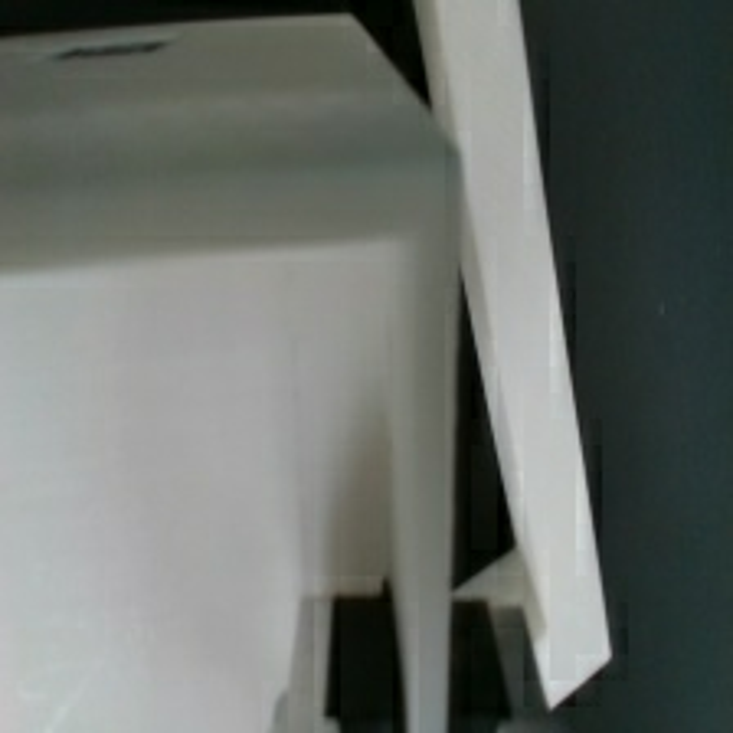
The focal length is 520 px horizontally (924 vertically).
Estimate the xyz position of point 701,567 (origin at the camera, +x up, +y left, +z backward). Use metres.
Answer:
(-0.050, -0.141, -0.221)

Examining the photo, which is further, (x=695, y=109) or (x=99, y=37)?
(x=695, y=109)

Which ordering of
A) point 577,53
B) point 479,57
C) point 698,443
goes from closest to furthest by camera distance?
point 479,57
point 577,53
point 698,443

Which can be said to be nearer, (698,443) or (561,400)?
(561,400)

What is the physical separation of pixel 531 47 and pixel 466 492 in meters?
0.089

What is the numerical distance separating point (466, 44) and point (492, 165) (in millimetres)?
20

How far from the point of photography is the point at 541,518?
6.73 inches

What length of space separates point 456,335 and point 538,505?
4.3 centimetres

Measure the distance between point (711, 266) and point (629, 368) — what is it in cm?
3.5

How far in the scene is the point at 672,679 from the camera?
0.234 meters

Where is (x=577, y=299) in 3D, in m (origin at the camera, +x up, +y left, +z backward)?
(0.012, -0.074, -0.187)

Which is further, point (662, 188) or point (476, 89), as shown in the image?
point (662, 188)

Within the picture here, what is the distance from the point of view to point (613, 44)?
16.8 centimetres

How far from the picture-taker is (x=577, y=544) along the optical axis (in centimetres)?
17.5

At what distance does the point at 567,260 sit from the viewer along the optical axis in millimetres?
183

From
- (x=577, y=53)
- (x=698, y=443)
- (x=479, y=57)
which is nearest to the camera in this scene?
(x=479, y=57)

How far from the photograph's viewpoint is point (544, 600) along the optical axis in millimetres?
179

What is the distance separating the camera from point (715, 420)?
20.6 cm

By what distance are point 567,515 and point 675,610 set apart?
0.091 meters

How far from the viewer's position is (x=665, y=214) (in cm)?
18.4

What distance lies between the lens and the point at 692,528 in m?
0.216

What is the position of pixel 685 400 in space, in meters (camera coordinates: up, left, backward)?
(-0.009, -0.122, -0.202)

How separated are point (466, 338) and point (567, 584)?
2.44 inches
